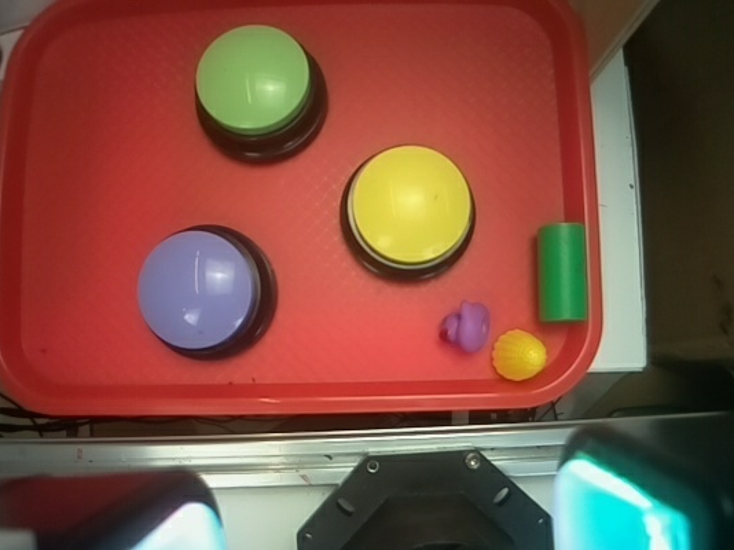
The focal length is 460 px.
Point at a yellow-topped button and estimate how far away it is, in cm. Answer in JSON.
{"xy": [410, 209], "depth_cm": 27.1}
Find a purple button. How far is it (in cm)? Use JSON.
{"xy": [201, 289], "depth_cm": 26.7}
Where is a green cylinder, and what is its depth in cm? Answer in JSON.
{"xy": [561, 270], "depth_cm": 28.1}
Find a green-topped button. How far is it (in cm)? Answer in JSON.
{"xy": [259, 90], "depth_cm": 27.1}
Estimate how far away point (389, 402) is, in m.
0.29
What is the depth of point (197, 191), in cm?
29.9
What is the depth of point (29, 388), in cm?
28.1
